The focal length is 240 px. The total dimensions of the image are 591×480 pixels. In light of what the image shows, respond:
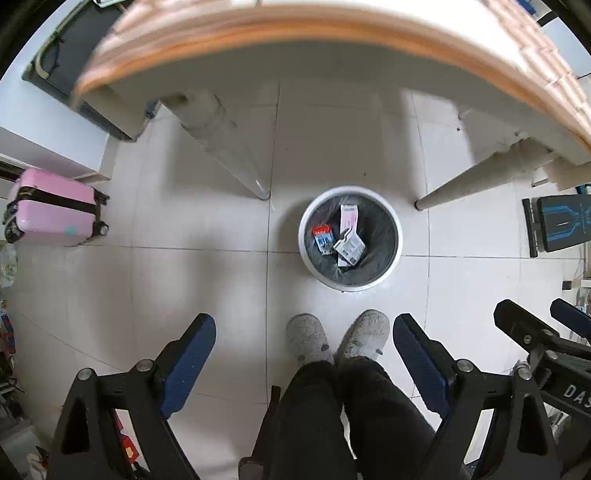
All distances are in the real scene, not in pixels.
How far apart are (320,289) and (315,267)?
0.820 feet

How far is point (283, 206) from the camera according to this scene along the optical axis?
0.806m

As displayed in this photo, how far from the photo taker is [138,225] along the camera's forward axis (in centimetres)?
81.5

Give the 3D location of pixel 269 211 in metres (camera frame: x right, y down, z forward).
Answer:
(-0.088, -0.095, 0.805)

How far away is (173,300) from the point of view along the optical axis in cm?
78.1

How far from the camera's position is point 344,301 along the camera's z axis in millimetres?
769

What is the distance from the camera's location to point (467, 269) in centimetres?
76.8

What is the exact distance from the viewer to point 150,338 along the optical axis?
768 millimetres

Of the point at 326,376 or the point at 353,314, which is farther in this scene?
the point at 353,314

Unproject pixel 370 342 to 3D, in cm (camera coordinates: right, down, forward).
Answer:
(23.6, 32.3, 68.2)

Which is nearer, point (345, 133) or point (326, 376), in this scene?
point (326, 376)

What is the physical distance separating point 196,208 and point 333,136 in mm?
568

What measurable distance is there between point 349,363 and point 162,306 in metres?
0.697

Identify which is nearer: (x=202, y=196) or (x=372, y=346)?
(x=372, y=346)

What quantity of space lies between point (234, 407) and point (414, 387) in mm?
715

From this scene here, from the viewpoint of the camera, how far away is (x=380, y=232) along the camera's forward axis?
596 mm

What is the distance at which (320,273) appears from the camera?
1.797 feet

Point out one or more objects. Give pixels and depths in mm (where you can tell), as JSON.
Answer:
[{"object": "red-and-blue carton", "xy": [323, 239], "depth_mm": 694}, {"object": "pink carton", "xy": [348, 216], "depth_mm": 611}, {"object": "pink suitcase", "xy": [55, 214]}, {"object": "white printed box", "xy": [352, 249], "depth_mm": 660}, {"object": "round white trash bin", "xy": [394, 253], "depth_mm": 519}]
